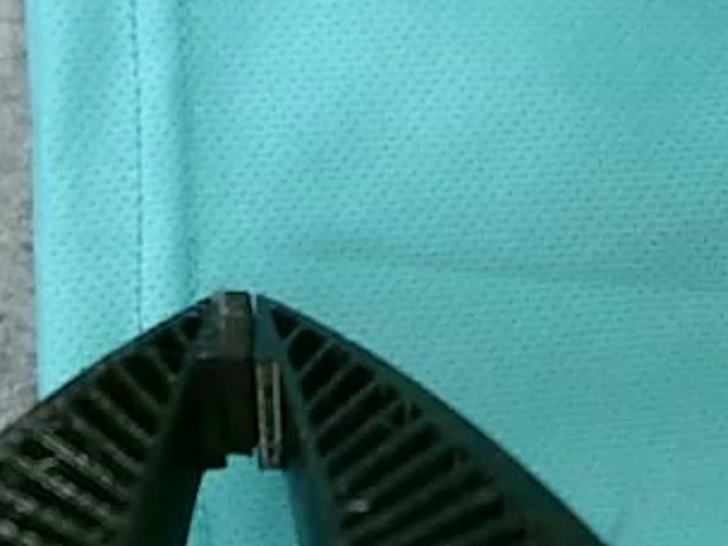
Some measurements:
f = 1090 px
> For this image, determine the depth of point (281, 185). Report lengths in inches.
5.6 in
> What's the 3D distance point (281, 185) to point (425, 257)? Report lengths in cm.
2.1 cm
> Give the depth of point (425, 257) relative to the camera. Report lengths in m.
0.146 m
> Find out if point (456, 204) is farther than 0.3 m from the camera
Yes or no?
No
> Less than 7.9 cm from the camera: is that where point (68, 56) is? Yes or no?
No
